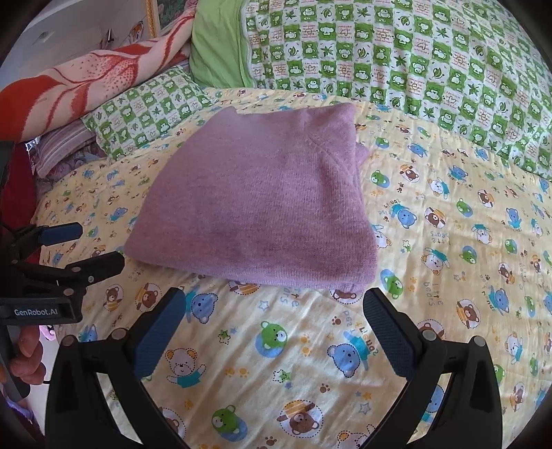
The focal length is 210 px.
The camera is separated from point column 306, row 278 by 5.6 in.
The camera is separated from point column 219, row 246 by 6.1 in.
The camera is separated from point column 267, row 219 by 6.4 in.
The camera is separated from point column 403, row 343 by 2.5 in.
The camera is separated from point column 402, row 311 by 5.9 in.
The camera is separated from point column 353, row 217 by 6.0 in.
